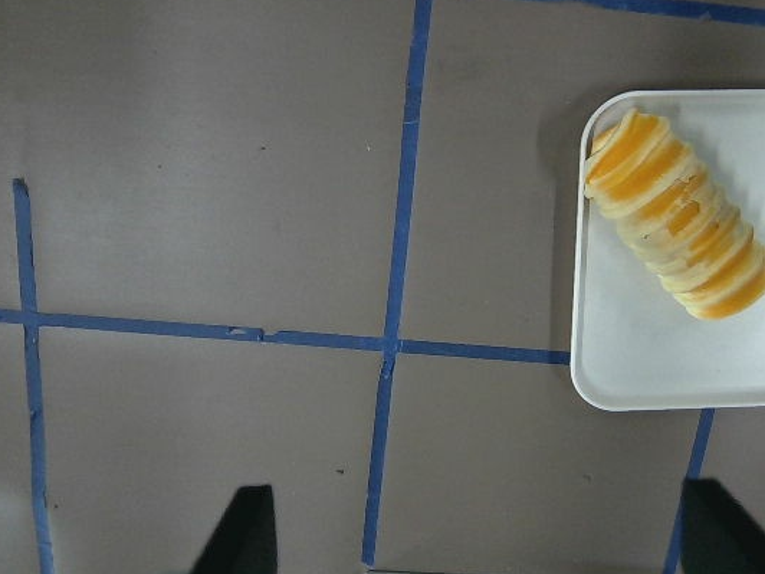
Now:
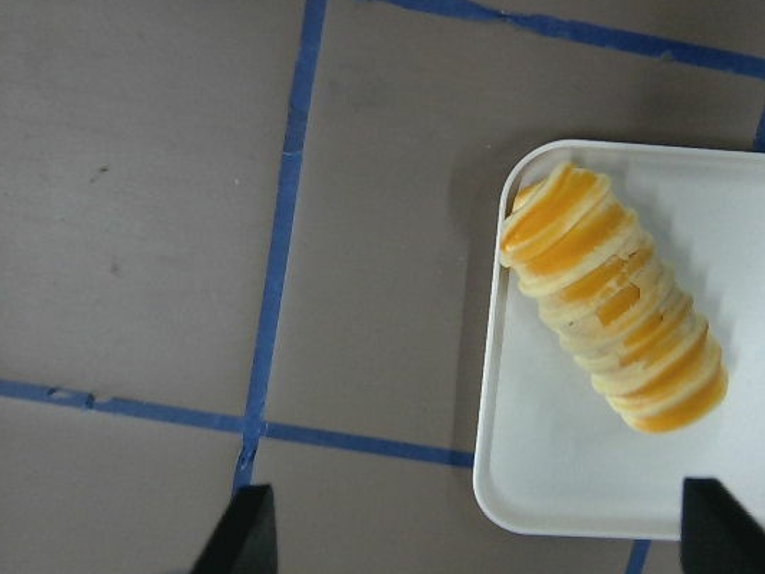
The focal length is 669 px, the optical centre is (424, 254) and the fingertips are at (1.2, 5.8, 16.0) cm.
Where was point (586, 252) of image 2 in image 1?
[656, 179]
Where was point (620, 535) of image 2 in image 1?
[690, 407]
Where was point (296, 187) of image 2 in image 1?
[416, 149]
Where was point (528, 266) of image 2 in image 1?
[609, 194]
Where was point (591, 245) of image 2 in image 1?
[659, 173]
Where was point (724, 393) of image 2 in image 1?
out of view
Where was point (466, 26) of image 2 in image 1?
[545, 7]
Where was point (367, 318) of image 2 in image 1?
[477, 250]
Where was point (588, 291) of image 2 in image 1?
[660, 209]
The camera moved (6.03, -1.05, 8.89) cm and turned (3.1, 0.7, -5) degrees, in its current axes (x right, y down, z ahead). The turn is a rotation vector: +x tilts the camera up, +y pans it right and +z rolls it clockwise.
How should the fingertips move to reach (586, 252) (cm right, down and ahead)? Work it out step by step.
Match in image 1: (656, 179)
Lens distortion: small
Without the rotation = (656, 179) rotated by (-3.1, -0.7, 5) degrees = (650, 236)
Shift in x = 650 - 586 = 64 px
Pixels from centre = 650 - 424 = 226 px
Depth = (focal length * move right - pixels from centre * move ahead) / shift = (669 * 6.03 - 226 * 8.89) / 64 = (4034.07 - 2009.14) / 64 = 2024.93 / 64 = 31.6 cm
Right of the camera = (x - centre x) * depth / focal length = (586 - 424) * 31.6 / 669 = 7.7 cm
Down from the camera = (y - centre y) * depth / focal length = (252 - 254) * 31.6 / 669 = -0.1 cm
From the fingertips = (right, down, depth) - fingertips = (7.7, -0.1, 31.6) - (1.2, 5.8, 16.0) = (6.5, -5.9, 15.6) cm
Between the fingers? no
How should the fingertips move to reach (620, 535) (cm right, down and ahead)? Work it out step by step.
Match in image 1: (690, 407)
Lens distortion: small
Without the rotation = (690, 407) rotated by (-3.1, -0.7, 5) degrees = (668, 467)
Shift in y = 467 - 535 = -68 px
Pixels from centre = 467 - 254 = 213 px
Depth = (focal length * move down - pixels from centre * move ahead) / shift = (669 * (-1.05) - 213 * 8.89) / (-68) = (-702.45 - 1893.57) / (-68) = -2596.02 / (-68) = 38.2 cm
Right of the camera = (x - centre x) * depth / focal length = (620 - 424) * 38.2 / 669 = 11.2 cm
Down from the camera = (y - centre y) * depth / focal length = (535 - 254) * 38.2 / 669 = 16.0 cm
From the fingertips = (right, down, depth) - fingertips = (11.2, 16.0, 38.2) - (1.2, 5.8, 16.0) = (10.0, 10.2, 22.2) cm
Between the fingers? no
